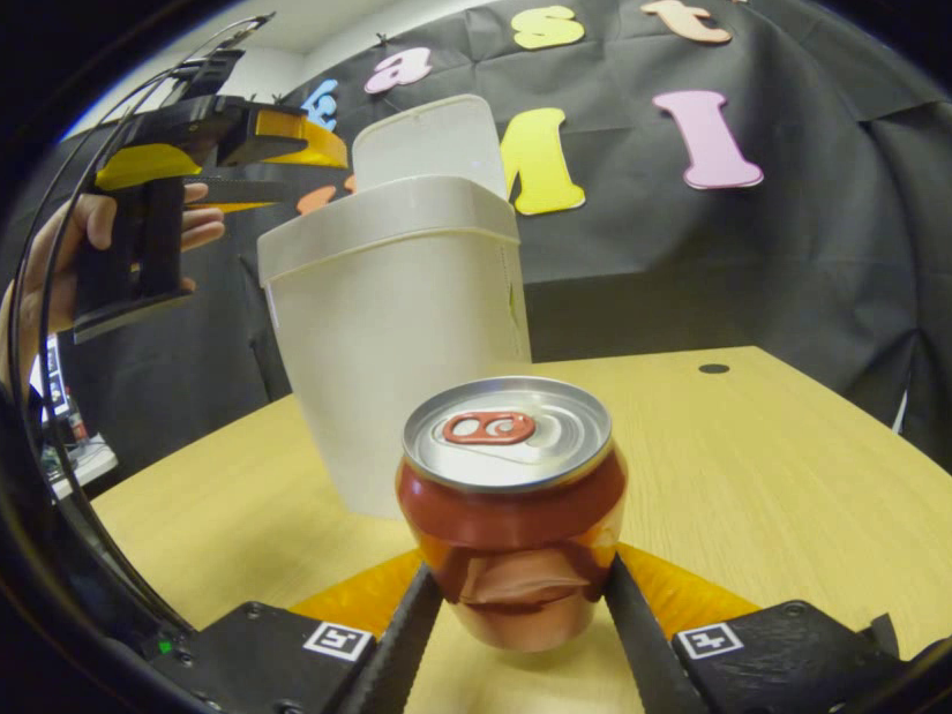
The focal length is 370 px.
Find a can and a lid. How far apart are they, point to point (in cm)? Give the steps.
Can: at (509, 481), depth ≈ 7.4 cm
Lid: at (509, 433), depth ≈ 8.8 cm
Offset across the image ≈ 1.0 cm
Depth offset = 8.8 - 7.4 = 1.4 cm
Straight-line distance = √(offset across the image² + depth offset²) = √(1.0² + 1.4²) = 1.7 cm
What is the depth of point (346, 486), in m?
0.290
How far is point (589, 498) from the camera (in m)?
0.080
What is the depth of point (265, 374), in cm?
99.9
